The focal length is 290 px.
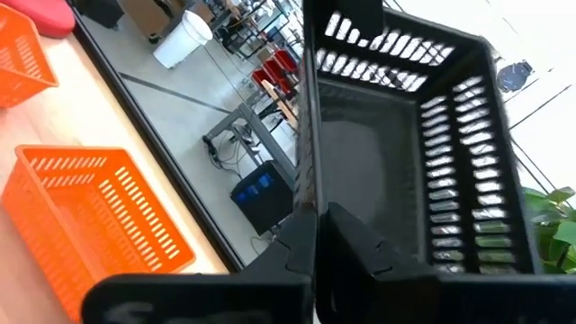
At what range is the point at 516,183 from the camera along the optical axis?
0.472 feet

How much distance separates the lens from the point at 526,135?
2.488 metres

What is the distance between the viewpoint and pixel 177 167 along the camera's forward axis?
1.520 feet

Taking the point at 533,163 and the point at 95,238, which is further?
the point at 533,163

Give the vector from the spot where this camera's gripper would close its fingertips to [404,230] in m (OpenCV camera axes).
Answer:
(0.056, 0.020, 0.059)

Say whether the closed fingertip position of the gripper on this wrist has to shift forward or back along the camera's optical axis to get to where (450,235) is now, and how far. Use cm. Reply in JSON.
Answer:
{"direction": "forward", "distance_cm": 5.2}

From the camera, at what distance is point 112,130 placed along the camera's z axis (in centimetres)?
41.5

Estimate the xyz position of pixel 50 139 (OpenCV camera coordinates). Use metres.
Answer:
(-0.264, -0.027, 0.319)

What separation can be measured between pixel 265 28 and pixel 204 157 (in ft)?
8.227

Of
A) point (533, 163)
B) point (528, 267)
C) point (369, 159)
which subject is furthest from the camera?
point (533, 163)

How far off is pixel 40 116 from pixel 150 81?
259.1 cm

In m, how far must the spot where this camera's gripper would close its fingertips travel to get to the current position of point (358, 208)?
0.065

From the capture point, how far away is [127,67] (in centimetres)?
243.0

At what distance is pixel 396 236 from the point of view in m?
0.167

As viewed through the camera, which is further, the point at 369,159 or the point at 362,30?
the point at 369,159

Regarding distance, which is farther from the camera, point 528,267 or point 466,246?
point 466,246

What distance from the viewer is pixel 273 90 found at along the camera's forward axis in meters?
2.667

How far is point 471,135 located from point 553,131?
3110 millimetres

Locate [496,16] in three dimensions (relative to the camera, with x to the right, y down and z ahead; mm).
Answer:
(1877, -1341, 2631)

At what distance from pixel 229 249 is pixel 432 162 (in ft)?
1.106

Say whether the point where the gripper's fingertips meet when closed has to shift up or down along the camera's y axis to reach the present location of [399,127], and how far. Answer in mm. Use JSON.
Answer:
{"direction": "up", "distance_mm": 43}

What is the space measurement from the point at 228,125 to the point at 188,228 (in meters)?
2.571

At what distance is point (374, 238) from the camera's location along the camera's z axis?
0.075 meters

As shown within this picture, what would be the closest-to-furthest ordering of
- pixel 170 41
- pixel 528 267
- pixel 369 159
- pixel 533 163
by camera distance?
1. pixel 528 267
2. pixel 369 159
3. pixel 533 163
4. pixel 170 41

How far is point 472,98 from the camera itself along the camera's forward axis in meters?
0.171

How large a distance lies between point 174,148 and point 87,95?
193.9 cm

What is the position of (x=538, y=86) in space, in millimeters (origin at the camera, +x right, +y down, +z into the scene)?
(2136, -663, 2486)
